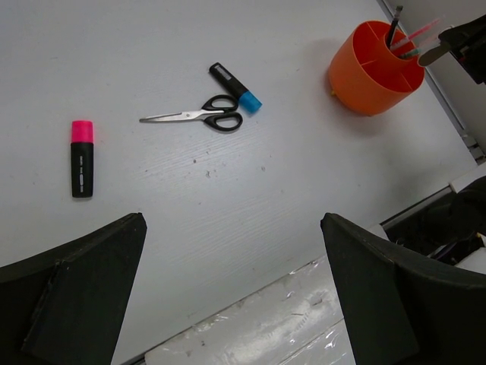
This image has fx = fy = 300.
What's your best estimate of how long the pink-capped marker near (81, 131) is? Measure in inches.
around 4.1 inches
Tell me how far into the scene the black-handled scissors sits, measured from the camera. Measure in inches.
around 18.4 inches
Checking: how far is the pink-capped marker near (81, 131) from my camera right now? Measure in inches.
around 15.4 inches
